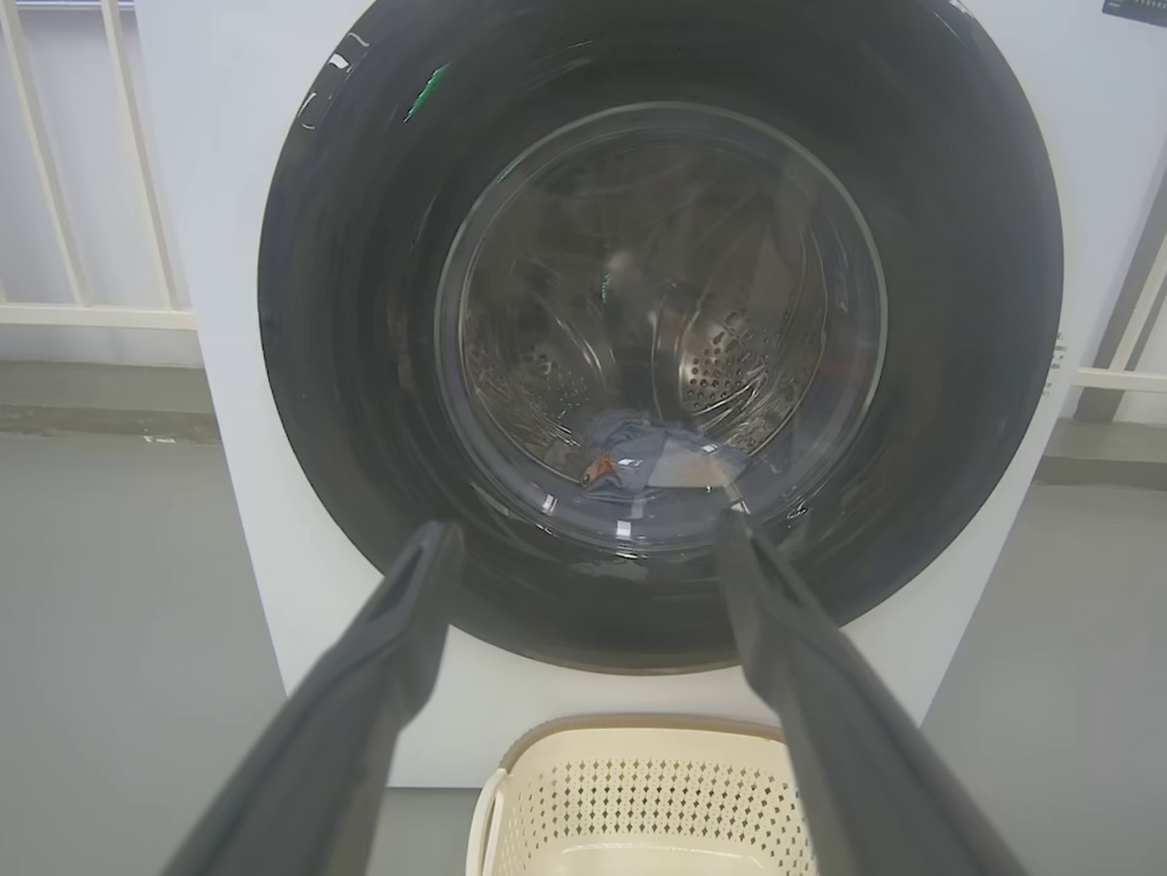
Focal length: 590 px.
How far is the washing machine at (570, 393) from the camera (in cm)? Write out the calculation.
True span ≈ 56.1 cm
Edge pixels: (213, 393), (1063, 393)
Span in pixels = 1063 - 213 = 850 px
Depth = focal length * true span / span in pixels = 590 * 56.1 / 850 = 38.9 cm
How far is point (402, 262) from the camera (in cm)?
33.3
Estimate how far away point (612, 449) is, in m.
0.473
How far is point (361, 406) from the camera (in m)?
0.352
